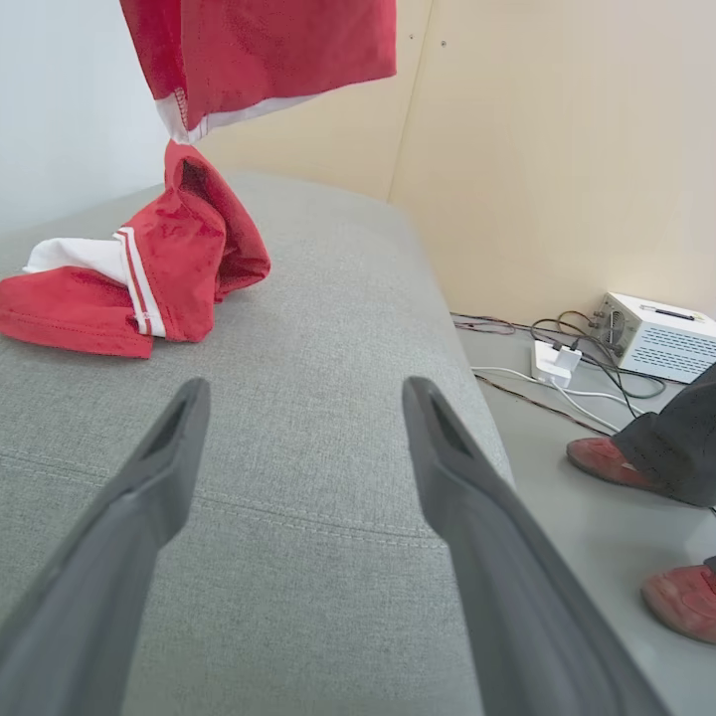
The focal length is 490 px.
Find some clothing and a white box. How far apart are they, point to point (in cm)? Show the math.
Clothing: pixel (112, 291), depth: about 33.0 cm
White box: pixel (669, 341), depth: about 128.7 cm
Gap across the image: about 112.4 cm
Depth gap = 128.7 - 33.0 = 95.7 cm
Total distance = sqrt(gap across the image^2 + depth gap^2) = sqrt(112.4^2 + 95.7^2) = 147.6 cm
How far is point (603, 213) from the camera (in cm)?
130.0
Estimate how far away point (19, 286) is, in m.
0.307
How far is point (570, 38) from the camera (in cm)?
109.7
